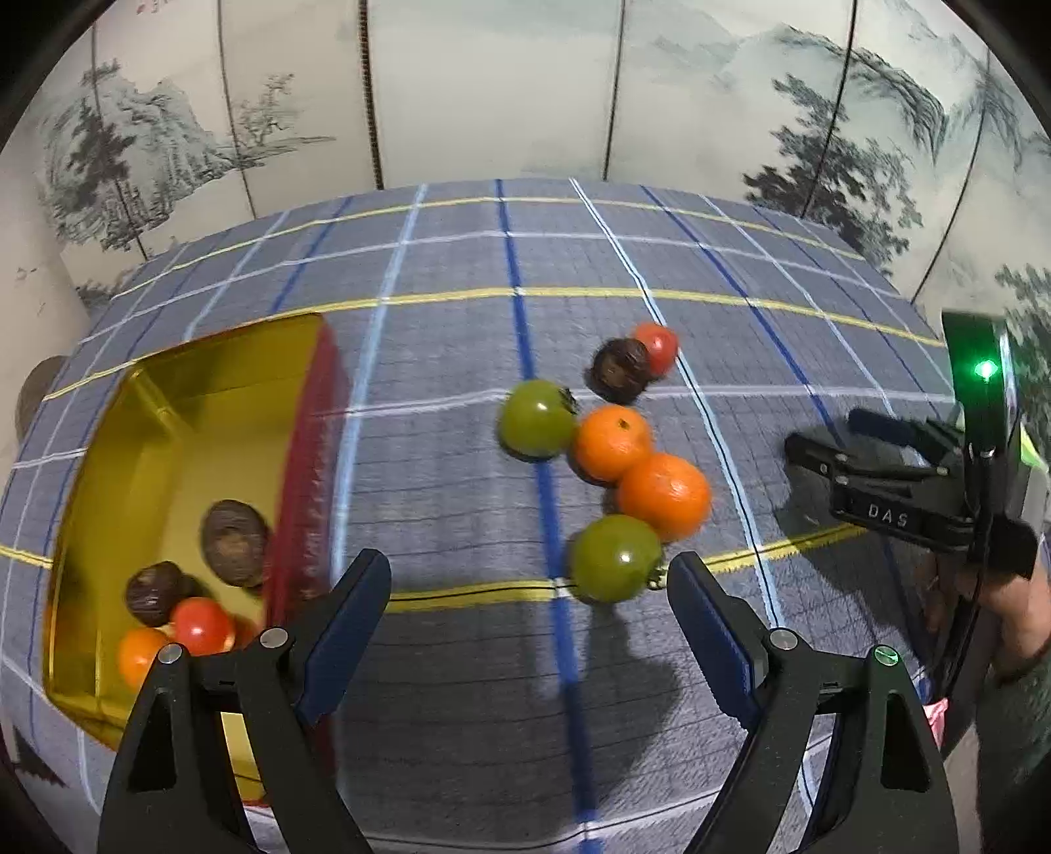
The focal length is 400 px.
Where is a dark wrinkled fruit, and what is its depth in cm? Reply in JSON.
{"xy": [618, 366], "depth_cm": 21.2}
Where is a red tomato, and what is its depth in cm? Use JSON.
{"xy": [662, 342], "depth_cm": 22.3}
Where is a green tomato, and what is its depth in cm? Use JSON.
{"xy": [615, 552], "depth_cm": 14.2}
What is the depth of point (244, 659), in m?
0.058
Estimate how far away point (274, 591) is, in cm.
11.2
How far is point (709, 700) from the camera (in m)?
0.133
